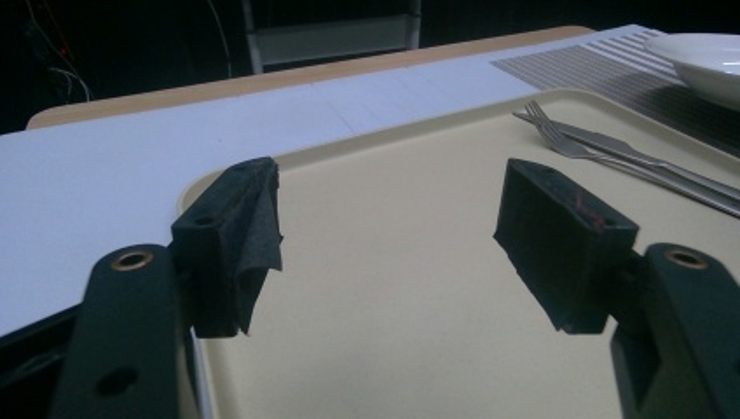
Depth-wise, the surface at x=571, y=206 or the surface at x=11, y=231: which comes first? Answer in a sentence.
Out of the surface at x=571, y=206 and the surface at x=11, y=231, closest to the camera is the surface at x=571, y=206.
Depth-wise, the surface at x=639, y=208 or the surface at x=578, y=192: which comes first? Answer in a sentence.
Out of the surface at x=639, y=208 and the surface at x=578, y=192, closest to the camera is the surface at x=578, y=192.
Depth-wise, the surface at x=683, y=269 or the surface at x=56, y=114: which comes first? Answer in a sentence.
Out of the surface at x=683, y=269 and the surface at x=56, y=114, closest to the camera is the surface at x=683, y=269.
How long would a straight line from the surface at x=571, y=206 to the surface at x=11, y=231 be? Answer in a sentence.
The distance from the surface at x=571, y=206 to the surface at x=11, y=231 is 32 cm.
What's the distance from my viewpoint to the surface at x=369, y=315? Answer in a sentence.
From the look of it, the surface at x=369, y=315 is 19 cm from the camera.
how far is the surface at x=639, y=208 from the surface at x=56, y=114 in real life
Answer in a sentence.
From the surface at x=56, y=114 to the surface at x=639, y=208 it is 56 cm.
